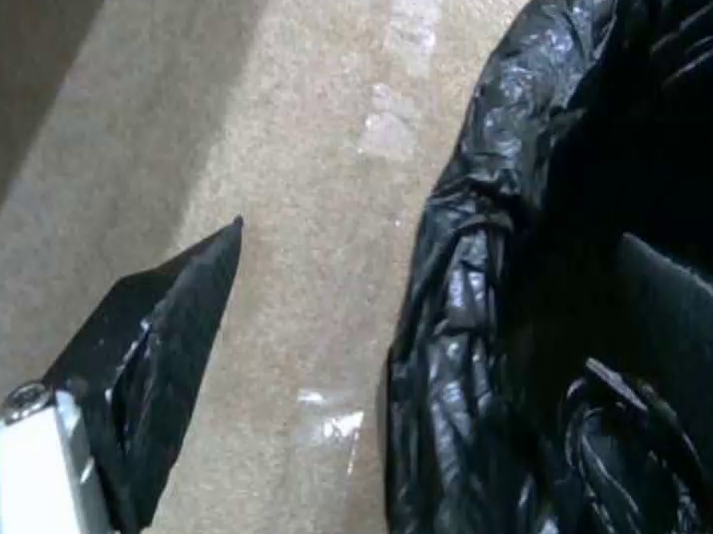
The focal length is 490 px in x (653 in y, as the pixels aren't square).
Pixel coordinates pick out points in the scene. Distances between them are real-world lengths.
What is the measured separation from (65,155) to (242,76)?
0.157m

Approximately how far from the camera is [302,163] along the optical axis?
1.419ft

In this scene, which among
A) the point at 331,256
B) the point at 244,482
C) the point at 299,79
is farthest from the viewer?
the point at 299,79

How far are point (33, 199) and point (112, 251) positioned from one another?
0.256 ft

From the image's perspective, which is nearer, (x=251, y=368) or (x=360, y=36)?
(x=251, y=368)

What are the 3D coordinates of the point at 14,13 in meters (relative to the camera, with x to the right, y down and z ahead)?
(-0.321, -0.180, 0.477)

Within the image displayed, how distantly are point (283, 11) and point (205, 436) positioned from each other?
0.313 m

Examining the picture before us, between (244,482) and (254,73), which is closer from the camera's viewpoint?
(244,482)

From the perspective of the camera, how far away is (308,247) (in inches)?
15.98

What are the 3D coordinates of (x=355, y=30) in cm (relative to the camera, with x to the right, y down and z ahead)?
(0.0, -17.5, 48.1)

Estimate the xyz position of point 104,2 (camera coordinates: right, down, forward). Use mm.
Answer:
(-244, -193, 486)

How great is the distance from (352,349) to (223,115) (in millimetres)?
203

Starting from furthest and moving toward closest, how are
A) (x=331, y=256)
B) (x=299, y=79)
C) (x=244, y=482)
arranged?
1. (x=299, y=79)
2. (x=331, y=256)
3. (x=244, y=482)

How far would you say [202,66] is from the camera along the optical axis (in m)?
0.465

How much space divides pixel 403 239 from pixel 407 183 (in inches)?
1.64

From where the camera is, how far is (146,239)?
0.407 metres

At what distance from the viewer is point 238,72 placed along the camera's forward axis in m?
0.464

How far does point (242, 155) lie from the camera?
434 millimetres

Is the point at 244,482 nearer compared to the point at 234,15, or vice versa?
the point at 244,482

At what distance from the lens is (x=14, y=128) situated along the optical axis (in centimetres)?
43.8

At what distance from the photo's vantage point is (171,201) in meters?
0.418

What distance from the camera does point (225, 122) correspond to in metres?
0.446
